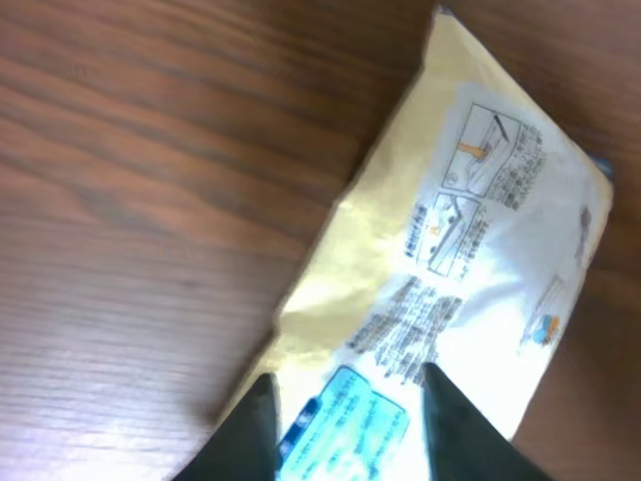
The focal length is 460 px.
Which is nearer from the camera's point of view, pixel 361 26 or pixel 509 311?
pixel 509 311

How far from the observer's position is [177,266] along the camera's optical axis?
0.601 ft

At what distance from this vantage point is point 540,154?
169 mm

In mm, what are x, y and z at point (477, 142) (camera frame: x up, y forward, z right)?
(35, 162, 57)

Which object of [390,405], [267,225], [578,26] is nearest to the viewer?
[390,405]

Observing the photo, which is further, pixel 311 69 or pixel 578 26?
pixel 578 26

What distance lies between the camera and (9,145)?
0.557 feet

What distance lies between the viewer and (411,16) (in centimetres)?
20.3

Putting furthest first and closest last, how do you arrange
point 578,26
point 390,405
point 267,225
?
point 578,26, point 267,225, point 390,405

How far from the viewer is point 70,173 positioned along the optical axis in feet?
0.572

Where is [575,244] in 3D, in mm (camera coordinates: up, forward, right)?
(-1, 178, 102)

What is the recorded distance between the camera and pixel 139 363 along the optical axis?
181mm

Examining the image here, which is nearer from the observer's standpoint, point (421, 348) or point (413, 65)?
point (421, 348)

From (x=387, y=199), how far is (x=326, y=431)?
0.085 metres

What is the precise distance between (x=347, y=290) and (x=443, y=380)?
91mm

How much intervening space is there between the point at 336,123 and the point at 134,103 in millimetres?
81

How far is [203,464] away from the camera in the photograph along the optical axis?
63mm

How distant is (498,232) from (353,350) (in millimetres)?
69

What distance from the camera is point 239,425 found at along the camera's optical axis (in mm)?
73

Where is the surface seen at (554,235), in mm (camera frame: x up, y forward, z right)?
(2, 174, 91)

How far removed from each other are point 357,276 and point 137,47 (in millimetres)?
123

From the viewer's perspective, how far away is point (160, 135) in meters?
0.181

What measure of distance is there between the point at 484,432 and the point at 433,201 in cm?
10.8
